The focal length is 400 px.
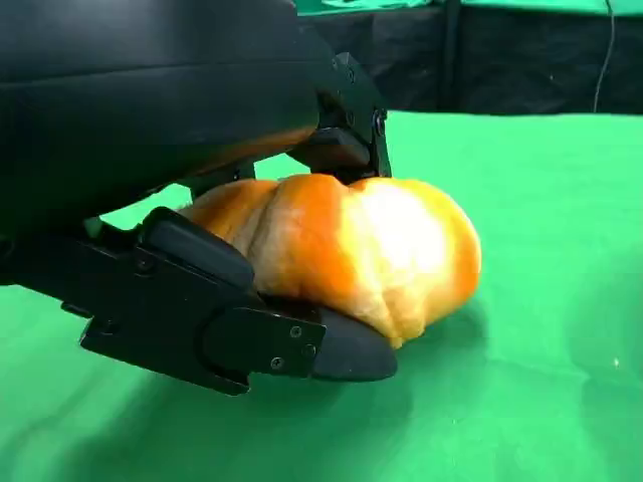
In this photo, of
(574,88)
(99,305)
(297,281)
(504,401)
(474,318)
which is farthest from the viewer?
(574,88)

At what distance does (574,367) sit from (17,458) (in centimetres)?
18.4

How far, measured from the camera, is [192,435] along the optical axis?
126 millimetres

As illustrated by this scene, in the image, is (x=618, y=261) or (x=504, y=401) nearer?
(x=504, y=401)

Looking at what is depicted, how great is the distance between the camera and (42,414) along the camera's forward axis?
5.41 inches

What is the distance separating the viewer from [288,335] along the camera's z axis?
87mm

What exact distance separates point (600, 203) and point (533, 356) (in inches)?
5.62

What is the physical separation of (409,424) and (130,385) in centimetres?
10.1

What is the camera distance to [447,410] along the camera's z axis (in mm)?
125

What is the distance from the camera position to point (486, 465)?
4.30 inches

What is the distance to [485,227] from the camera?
0.219 metres

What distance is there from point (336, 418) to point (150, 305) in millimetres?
76

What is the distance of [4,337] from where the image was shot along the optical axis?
0.175 meters

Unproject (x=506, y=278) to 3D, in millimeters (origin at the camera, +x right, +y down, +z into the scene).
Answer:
(81, 16, 179)

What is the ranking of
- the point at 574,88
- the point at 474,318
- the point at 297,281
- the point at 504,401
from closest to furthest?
the point at 297,281 < the point at 504,401 < the point at 474,318 < the point at 574,88

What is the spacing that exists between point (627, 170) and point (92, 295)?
32.2 cm

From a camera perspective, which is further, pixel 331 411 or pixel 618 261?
pixel 618 261

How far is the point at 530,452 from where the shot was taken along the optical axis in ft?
0.364

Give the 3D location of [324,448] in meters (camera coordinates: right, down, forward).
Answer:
(-0.001, 0.062, 0.118)

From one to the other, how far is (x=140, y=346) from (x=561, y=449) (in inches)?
4.52

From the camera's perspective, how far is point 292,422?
127 mm

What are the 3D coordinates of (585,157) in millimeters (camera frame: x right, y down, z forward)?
(194, -65, 294)

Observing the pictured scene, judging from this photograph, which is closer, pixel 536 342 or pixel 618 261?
pixel 536 342
